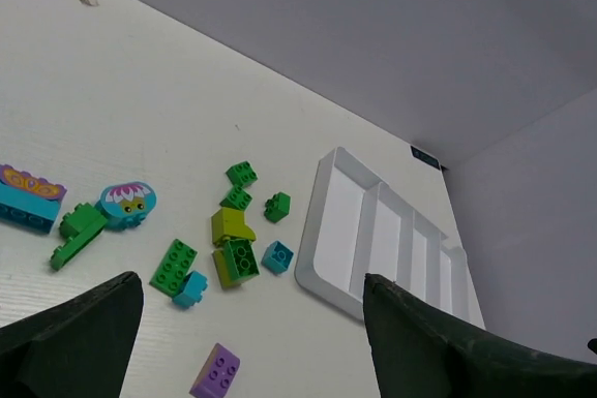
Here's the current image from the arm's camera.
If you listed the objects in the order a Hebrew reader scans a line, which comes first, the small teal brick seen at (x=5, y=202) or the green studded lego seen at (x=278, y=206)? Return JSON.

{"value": "the green studded lego"}

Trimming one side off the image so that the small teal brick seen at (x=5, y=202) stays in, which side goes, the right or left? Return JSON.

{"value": "right"}

